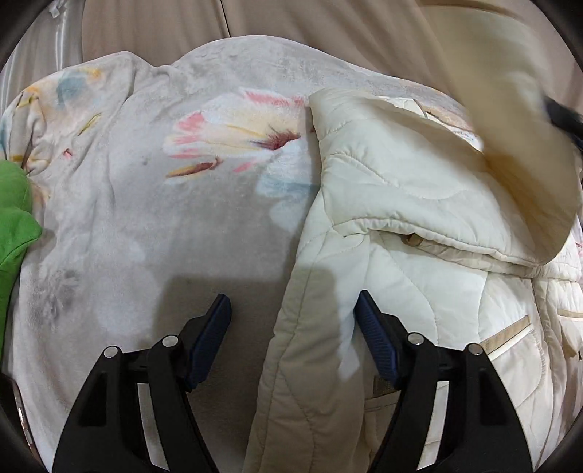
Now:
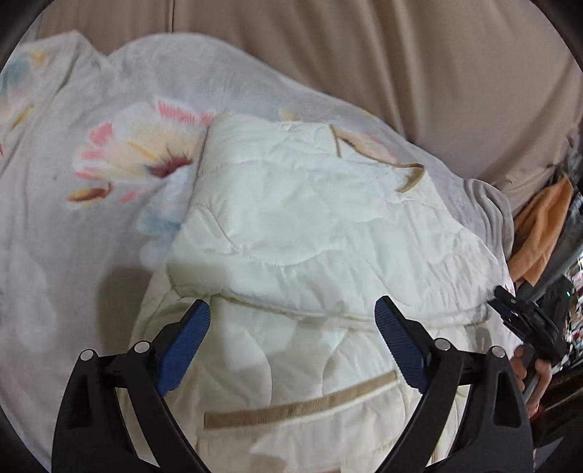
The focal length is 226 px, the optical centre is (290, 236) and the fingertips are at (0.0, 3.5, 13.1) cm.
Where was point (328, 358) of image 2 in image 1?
[480, 300]
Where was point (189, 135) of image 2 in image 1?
[288, 115]
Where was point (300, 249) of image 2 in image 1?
[442, 187]
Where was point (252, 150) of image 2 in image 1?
[368, 110]
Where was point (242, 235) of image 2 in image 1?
[392, 173]
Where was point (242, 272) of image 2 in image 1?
[406, 202]
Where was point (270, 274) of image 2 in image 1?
[429, 205]
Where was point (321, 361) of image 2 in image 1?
[475, 304]
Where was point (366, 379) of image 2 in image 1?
[509, 323]
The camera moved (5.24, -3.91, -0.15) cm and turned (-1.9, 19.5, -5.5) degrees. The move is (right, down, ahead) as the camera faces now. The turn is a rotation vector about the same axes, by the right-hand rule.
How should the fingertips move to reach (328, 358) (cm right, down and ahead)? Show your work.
In image 1: (480, 300)
Lens distortion: large, but it mostly cancels out here
Without the rotation = (480, 300) rotated by (1.9, -19.5, 5.5) degrees = (369, 293)
Shift in y = 293 − 358 = -65 px
Pixels from centre = 293 − 236 = 57 px
Depth = (focal length × move down − pixels from centre × move ahead) ÷ shift = (226 × (-3.91) − 57 × (-0.15)) ÷ (-65) = (-883.66 − (-8.55)) ÷ (-65) = -875.11 ÷ (-65) = 13.5 cm
Right of the camera ≈ 2.6 cm
Down from the camera ≈ 8.3 cm
From the fingertips = (right, down, depth) − fingertips = (2.6, 8.3, 13.5) − (0.0, 3.5, 13.1) = (2.6, 4.8, 0.4) cm
Would closing now pinch that exact spot? no
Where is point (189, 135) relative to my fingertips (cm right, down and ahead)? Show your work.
In image 1: (288, 115)
Lens distortion: large, but it mostly cancels out here
Without the rotation = (288, 115) rotated by (1.9, -19.5, 5.5) degrees = (220, 95)
Shift in y = 95 − 135 = -40 px
Pixels from centre = 95 − 236 = -141 px
Depth = (focal length × move down − pixels from centre × move ahead) ÷ shift = (226 × (-3.91) − (-141) × (-0.15)) ÷ (-40) = (-883.66 − 21.15) ÷ (-40) = -904.81 ÷ (-40) = 22.6 cm
Right of the camera ≈ -11.8 cm
Down from the camera ≈ -11.9 cm
From the fingertips = (right, down, depth) − fingertips = (-11.8, -11.9, 22.6) − (0.0, 3.5, 13.1) = (-11.8, -15.4, 9.5) cm
Would closing now pinch that exact spot? no
